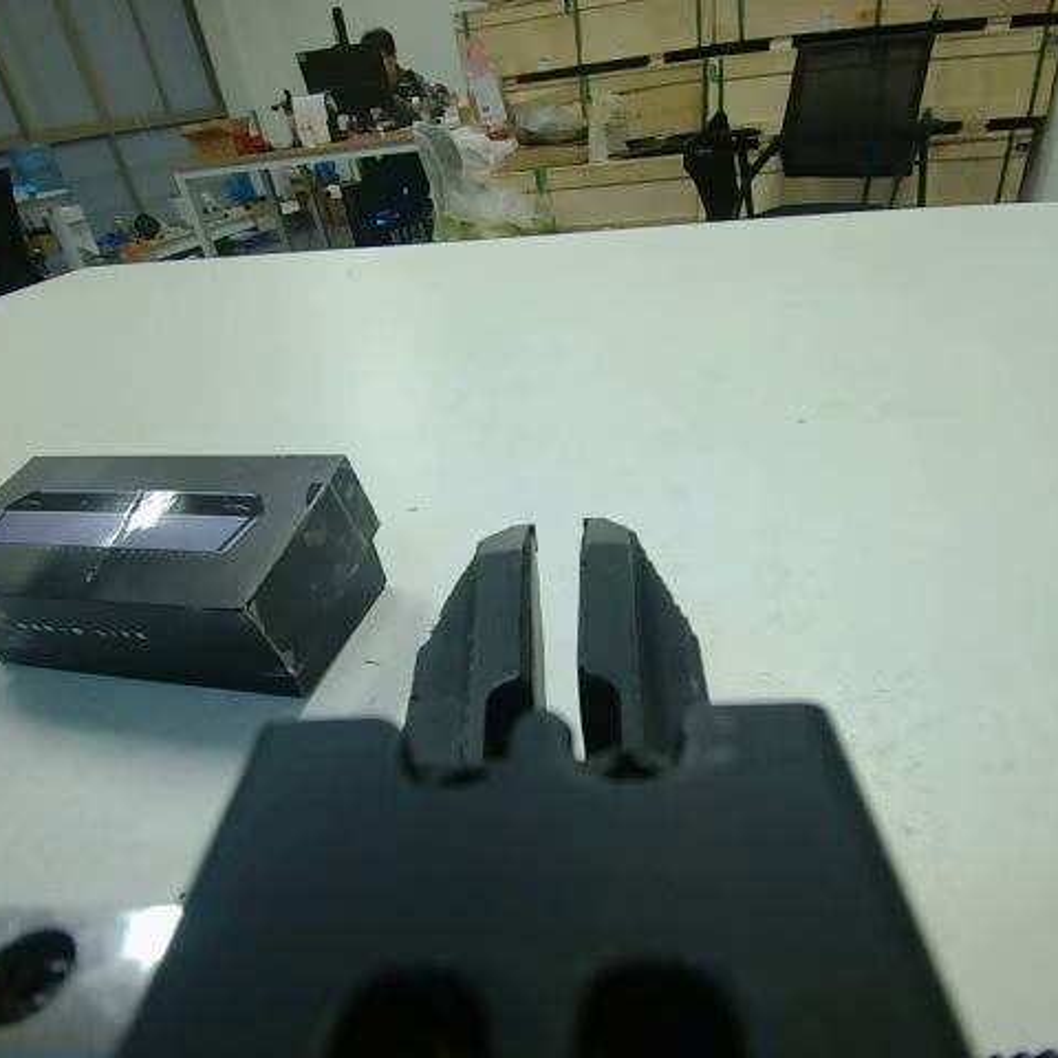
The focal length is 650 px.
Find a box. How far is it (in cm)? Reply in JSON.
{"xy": [217, 571], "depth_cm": 15.3}
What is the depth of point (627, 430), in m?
0.269
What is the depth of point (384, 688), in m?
0.166
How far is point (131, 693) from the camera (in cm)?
17.2
